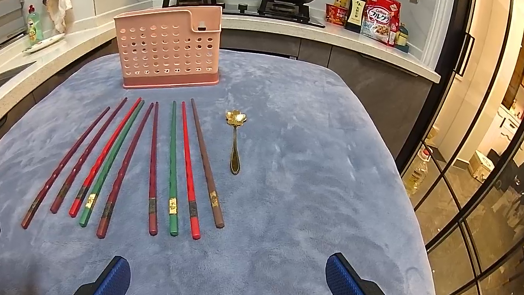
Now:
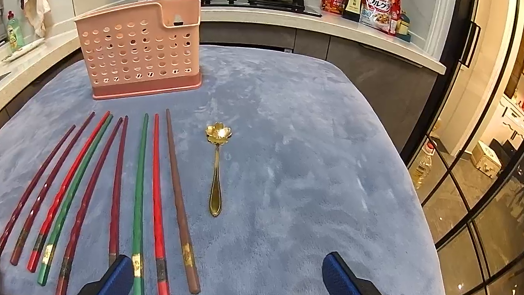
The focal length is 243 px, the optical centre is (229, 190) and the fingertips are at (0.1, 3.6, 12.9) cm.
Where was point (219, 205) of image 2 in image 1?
[238, 167]
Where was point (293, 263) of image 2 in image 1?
[295, 210]
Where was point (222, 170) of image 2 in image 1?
[239, 145]
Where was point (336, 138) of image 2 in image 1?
[331, 128]
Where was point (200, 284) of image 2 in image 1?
[223, 220]
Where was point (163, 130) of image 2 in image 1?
[190, 114]
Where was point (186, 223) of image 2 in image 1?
[212, 178]
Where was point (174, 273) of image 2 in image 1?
[202, 214]
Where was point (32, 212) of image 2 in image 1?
[75, 170]
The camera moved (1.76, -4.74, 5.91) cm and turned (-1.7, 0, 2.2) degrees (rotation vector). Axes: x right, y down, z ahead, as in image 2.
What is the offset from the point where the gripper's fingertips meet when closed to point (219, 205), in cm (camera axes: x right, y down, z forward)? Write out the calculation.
Match in image 1: (238, 167)
Lens distortion: small
Corrected for the turn = (238, 167) rotated by (1.7, 0, -2.2) degrees = (237, 159)
Parallax in y = 159 - 205 = -46 px
Pixels from centre = 159 - 190 = -31 px
Depth = (focal length * move down - pixels from centre * move ahead) / parallax = (243 * (-4.74) - (-31) * 5.91) / (-46) = (-1151.82 - (-183.21)) / (-46) = -968.61 / (-46) = 21.1 cm
Right of the camera = (x - centre x) * depth / focal length = (219 - 229) * 21.1 / 243 = -0.9 cm
Down from the camera = (y - centre y) * depth / focal length = (205 - 190) * 21.1 / 243 = 1.3 cm
From the fingertips = (right, down, depth) - fingertips = (-0.9, 1.3, 21.1) - (0.1, 3.6, 12.9) = (-1.0, -2.3, 8.2) cm
Between the fingers? no
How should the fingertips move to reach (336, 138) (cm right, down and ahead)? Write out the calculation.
Match in image 1: (331, 128)
Lens distortion: too large to triangulate
Depth by eye ~ 28.5 cm
Right of the camera ~ 13.8 cm
Down from the camera ~ -6.7 cm
From the fingertips = (right, down, depth) - fingertips = (13.8, -6.7, 28.5) - (0.1, 3.6, 12.9) = (13.7, -10.3, 15.6) cm
Between the fingers? no
